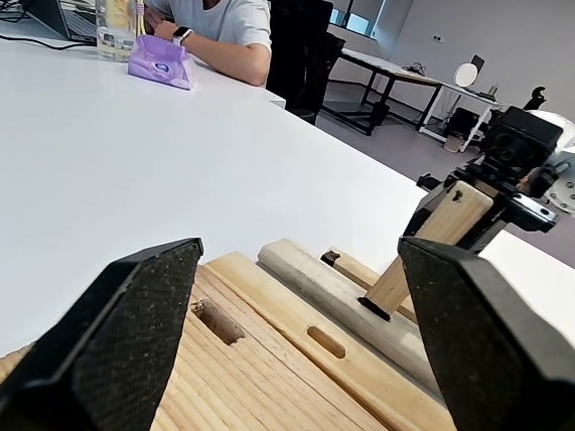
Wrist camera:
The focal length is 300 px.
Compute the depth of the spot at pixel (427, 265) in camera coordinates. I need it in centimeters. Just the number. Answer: 7.8
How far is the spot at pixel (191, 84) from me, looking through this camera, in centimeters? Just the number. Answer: 65.0
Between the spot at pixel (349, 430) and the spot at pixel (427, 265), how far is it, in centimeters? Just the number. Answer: 12.7
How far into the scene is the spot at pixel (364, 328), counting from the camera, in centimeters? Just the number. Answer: 23.0
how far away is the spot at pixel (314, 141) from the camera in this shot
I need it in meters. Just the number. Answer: 0.614
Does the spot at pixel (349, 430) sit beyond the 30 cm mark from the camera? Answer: No
